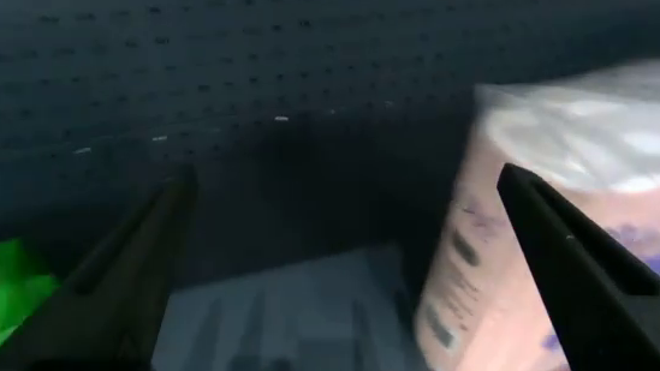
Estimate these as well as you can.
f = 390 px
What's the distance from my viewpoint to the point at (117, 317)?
2.9 inches
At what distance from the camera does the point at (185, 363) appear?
10.8 inches
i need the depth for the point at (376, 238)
14.2 inches
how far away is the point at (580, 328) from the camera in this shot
3.2 inches
